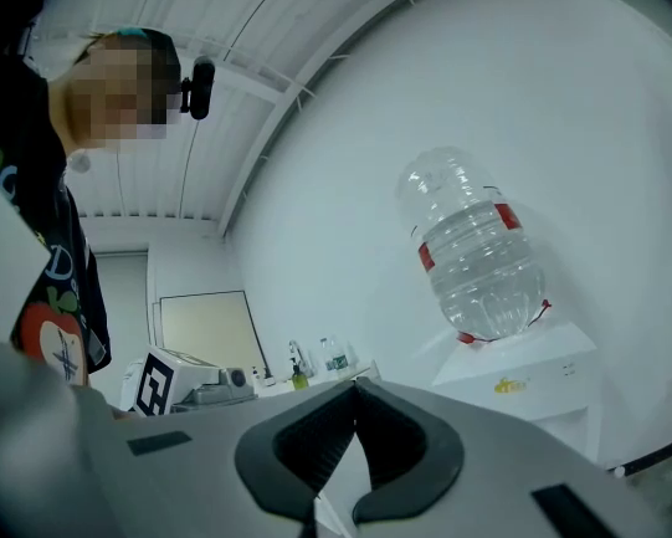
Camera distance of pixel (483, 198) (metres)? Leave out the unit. 0.286
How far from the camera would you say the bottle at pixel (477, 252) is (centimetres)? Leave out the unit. 28.1
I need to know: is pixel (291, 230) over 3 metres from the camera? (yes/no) no
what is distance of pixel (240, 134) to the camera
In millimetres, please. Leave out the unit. 1465
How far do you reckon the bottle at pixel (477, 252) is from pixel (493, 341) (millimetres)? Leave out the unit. 185
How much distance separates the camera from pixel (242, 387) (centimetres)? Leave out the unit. 14.9
